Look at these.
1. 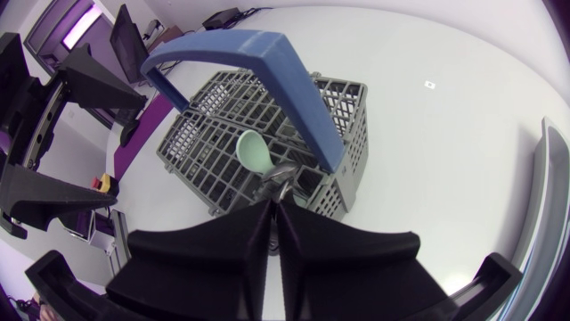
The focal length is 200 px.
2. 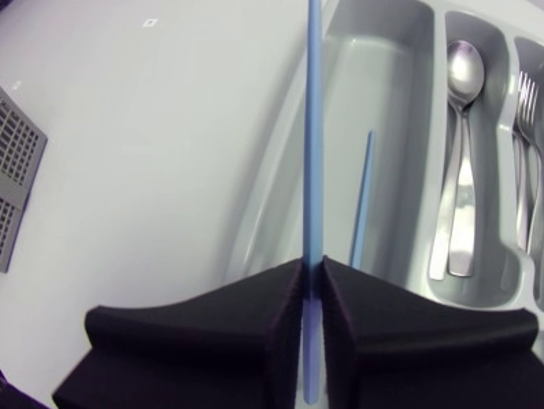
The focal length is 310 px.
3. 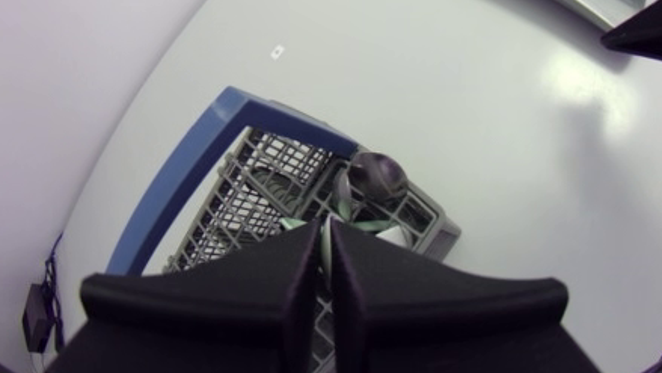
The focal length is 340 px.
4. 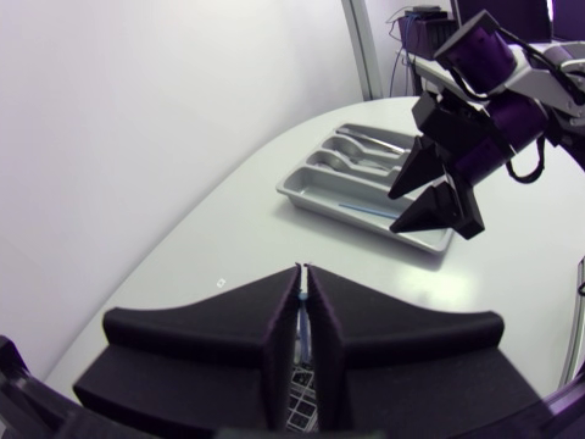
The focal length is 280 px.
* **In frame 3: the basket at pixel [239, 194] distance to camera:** 9.0 inches.
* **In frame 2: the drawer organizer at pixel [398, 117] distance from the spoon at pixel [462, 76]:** 2.8 inches.
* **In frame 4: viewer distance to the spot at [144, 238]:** 25.6 inches.
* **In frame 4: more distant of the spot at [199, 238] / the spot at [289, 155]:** The spot at [289, 155].
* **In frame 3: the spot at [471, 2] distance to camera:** 11.6 inches.
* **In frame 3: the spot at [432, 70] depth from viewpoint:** 12.0 inches.
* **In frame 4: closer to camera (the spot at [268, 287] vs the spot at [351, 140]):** The spot at [268, 287].
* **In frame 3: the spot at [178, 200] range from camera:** 4.8 inches.
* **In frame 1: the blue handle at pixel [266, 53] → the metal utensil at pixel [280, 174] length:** 3.0 inches.
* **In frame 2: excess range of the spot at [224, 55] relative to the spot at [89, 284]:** 2.6 inches.
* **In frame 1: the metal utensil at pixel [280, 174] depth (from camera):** 4.9 inches.
